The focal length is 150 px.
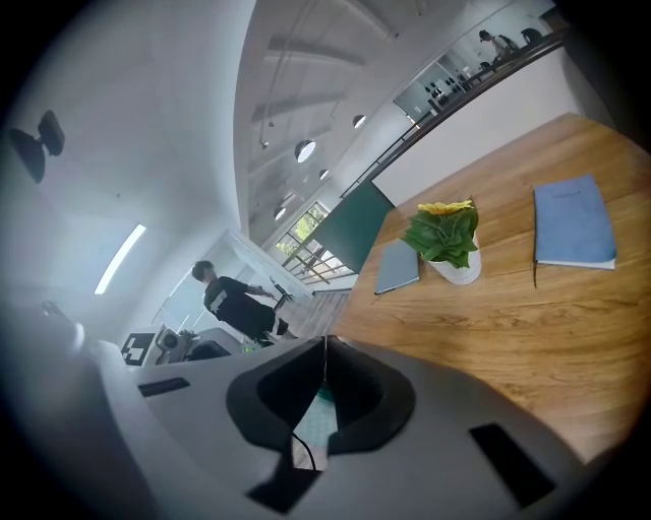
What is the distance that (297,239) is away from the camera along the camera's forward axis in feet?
16.540

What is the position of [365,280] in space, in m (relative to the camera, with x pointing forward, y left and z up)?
(0.572, -0.148, -0.078)

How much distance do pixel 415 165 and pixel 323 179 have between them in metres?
5.783

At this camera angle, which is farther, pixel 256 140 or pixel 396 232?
pixel 256 140

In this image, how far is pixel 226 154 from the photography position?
4.229 ft

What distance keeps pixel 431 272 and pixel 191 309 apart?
11.341 feet

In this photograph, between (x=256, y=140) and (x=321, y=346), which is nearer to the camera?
(x=321, y=346)

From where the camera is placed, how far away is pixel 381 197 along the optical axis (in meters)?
0.804

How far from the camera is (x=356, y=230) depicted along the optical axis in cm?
106.5

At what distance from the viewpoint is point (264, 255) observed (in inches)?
117.79

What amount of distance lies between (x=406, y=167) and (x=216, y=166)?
2178mm

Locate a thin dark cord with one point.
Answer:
(309,453)

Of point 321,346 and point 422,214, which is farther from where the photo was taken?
point 422,214

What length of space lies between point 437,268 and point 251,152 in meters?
3.668

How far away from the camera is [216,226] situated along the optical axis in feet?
8.616

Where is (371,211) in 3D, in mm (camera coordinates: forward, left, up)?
(904, -278, 300)

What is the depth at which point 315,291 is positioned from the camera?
10.697ft

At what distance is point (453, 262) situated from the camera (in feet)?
0.602
